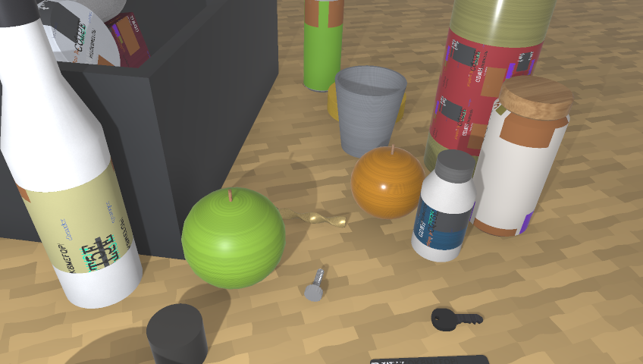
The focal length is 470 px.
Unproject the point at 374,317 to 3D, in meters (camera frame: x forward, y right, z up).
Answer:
(0.368, 0.042, -0.106)

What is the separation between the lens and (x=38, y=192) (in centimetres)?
29.7

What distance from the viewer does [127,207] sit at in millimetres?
381

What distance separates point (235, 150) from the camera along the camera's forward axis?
1.743 feet

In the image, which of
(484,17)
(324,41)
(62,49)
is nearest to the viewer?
(62,49)

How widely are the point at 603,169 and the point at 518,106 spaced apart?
0.247 meters

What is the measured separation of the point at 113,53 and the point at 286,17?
578mm

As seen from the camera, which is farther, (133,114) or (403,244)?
(403,244)

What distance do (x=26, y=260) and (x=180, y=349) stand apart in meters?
0.192

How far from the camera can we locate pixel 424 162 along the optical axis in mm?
542

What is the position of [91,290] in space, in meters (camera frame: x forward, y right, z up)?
(0.354, -0.173, -0.081)

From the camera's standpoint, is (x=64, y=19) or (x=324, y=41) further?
(x=324, y=41)

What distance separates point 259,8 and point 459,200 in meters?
0.352

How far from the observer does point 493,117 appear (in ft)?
1.300

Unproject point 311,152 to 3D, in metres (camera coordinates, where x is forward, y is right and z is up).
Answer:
(0.553, -0.012, 0.035)

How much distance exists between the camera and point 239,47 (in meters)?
0.504

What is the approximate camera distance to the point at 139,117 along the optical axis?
1.074ft

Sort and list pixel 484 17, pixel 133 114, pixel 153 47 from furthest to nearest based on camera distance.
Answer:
1. pixel 153 47
2. pixel 484 17
3. pixel 133 114

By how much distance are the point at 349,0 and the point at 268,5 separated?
0.487 meters

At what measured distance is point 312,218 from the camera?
1.473 feet

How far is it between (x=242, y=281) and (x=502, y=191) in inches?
9.24

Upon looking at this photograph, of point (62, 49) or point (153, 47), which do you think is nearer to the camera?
point (62, 49)

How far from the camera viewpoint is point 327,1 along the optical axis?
23.61 inches
